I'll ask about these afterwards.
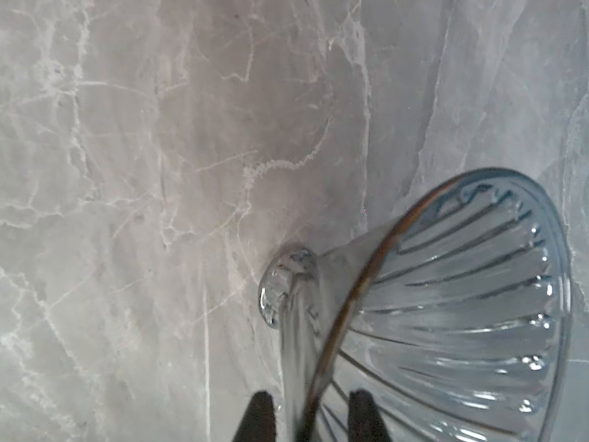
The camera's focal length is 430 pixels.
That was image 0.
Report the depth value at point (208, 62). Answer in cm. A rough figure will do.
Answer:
14 centimeters
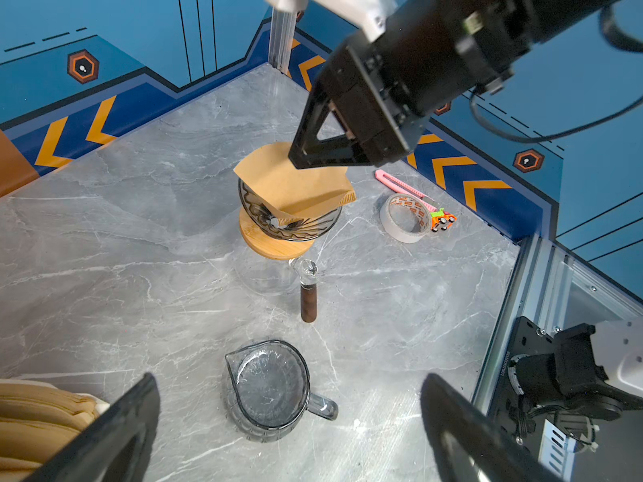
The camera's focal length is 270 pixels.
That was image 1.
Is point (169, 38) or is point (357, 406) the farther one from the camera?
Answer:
point (169, 38)
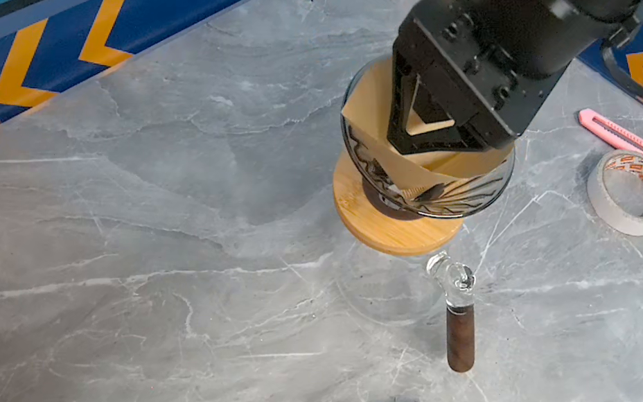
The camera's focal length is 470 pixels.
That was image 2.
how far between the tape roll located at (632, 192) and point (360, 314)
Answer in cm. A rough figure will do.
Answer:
33 centimeters
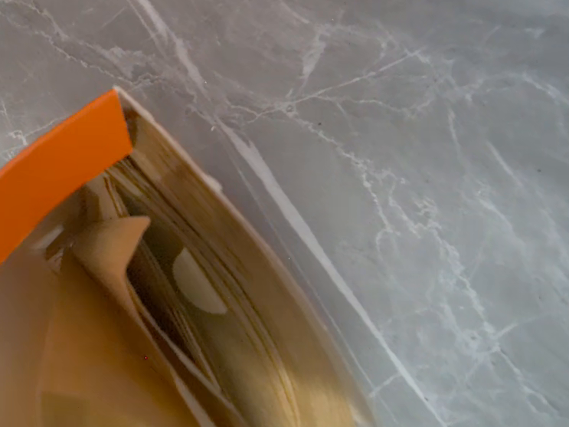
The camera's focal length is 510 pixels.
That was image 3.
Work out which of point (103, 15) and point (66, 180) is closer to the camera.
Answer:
point (66, 180)
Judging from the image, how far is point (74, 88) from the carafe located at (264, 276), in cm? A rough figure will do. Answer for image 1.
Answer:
40 centimeters
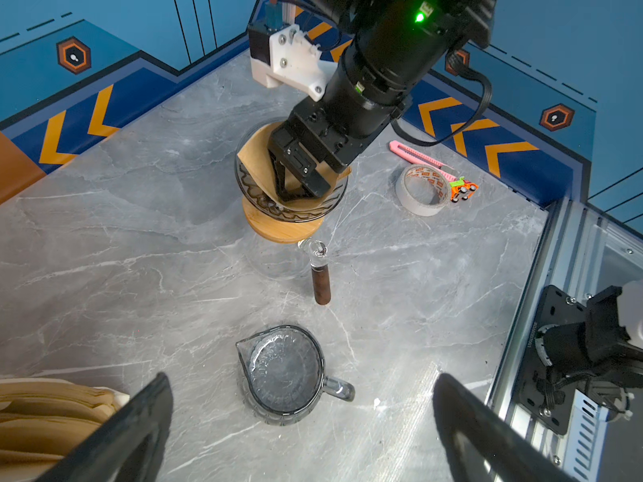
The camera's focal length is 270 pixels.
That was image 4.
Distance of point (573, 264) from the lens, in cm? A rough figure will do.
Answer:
51 centimeters
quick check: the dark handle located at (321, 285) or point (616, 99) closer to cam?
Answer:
the dark handle located at (321, 285)
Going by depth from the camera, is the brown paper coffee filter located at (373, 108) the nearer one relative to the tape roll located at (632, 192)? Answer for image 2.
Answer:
yes
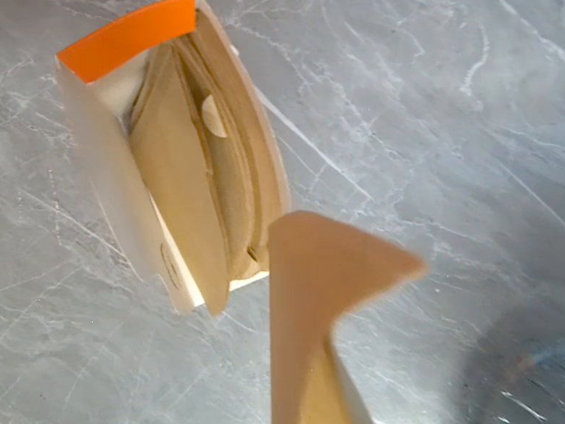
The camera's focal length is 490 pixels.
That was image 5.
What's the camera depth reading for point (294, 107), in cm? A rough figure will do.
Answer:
29 centimeters
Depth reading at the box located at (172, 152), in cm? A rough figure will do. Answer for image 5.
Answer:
20 centimeters
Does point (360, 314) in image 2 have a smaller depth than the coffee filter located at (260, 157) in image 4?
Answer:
no
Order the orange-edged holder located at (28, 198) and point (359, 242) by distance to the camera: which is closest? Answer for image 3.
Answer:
the orange-edged holder located at (28, 198)
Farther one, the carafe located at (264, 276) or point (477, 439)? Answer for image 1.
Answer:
the carafe located at (264, 276)
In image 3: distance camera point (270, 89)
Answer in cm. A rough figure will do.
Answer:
20 centimeters
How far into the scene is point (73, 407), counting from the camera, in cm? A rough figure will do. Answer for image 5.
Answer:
28 centimeters
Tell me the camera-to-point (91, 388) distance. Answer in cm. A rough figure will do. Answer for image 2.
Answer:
40 centimeters
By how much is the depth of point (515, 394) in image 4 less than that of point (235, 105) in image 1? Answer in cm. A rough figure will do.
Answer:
18 centimeters
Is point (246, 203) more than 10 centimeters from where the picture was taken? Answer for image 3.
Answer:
yes
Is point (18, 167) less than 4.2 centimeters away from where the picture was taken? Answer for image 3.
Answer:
no
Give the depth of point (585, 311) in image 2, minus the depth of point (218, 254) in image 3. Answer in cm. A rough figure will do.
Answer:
29 centimeters
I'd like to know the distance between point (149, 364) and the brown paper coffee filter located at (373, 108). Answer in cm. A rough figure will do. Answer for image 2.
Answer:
27 centimeters
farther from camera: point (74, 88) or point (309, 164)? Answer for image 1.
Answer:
point (74, 88)
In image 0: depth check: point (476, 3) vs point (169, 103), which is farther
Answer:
point (476, 3)
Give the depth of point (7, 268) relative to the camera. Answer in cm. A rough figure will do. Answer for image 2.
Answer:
45 centimeters
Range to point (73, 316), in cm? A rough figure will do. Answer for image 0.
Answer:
15 centimeters
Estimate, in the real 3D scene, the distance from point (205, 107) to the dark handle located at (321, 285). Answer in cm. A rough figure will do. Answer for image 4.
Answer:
41 centimeters
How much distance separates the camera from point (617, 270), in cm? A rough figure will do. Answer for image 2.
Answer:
42 centimeters
